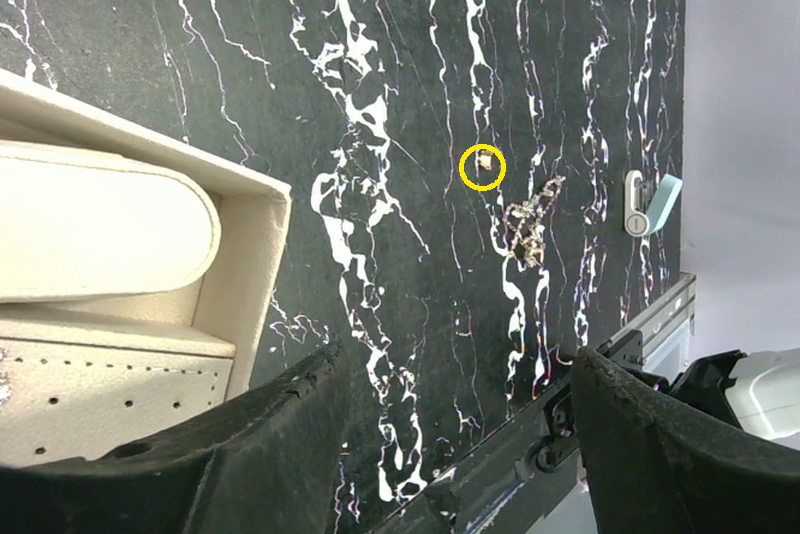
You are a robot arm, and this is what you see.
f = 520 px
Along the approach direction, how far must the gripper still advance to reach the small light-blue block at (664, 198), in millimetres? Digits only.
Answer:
318
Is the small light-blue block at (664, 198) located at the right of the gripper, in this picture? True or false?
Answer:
true
